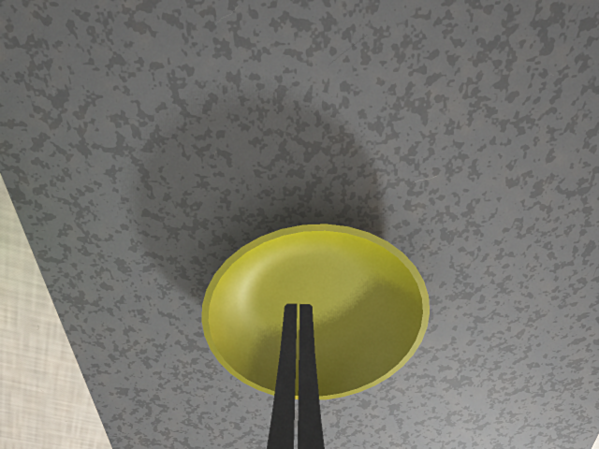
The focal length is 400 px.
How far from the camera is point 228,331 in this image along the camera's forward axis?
19.0 centimetres

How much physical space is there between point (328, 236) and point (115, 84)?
0.331 feet

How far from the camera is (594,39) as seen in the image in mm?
145

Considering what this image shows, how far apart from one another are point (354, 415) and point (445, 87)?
0.626 feet

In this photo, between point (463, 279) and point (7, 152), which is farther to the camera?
point (463, 279)

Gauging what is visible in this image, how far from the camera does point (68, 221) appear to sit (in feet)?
0.574

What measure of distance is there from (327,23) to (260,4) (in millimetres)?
24

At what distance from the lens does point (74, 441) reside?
0.806 feet

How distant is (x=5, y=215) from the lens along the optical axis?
173 mm

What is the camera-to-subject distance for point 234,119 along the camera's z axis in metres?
0.156

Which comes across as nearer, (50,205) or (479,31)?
(479,31)

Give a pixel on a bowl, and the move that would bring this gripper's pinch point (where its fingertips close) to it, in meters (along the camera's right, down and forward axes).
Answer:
[343,294], offset (0.021, 0.010, 0.083)

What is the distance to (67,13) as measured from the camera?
0.451 ft

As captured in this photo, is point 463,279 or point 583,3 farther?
point 463,279

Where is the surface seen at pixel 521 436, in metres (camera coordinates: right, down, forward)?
(0.141, 0.135, 0.254)

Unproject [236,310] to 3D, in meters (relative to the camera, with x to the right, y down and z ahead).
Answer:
(-0.030, 0.041, 0.190)

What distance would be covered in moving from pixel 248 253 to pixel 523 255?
0.129 m

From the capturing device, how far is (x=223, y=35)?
0.465 feet
